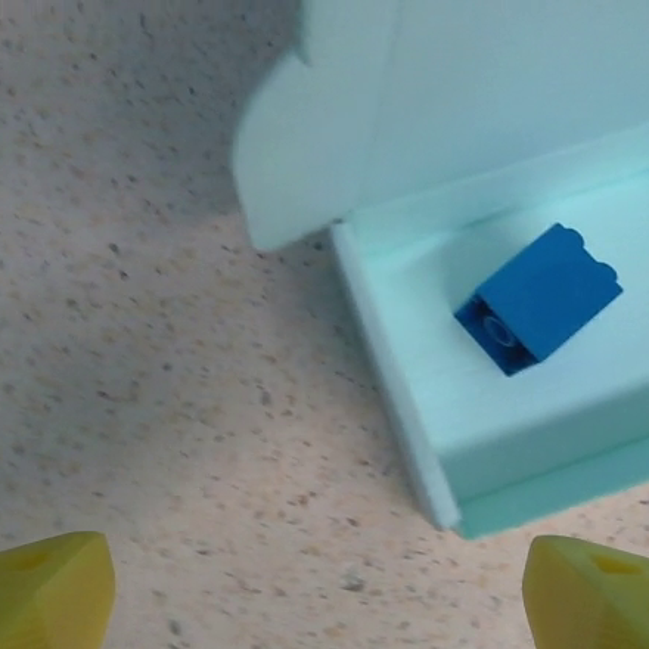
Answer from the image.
Pushing it toward the image centre, which direction does the box located at (x=435, y=132) go: left or right?
A: left B: right
A
Was the camera aimed too far left to have the dark blue cube located at (x=543, y=295) centred?
A: yes B: no
A
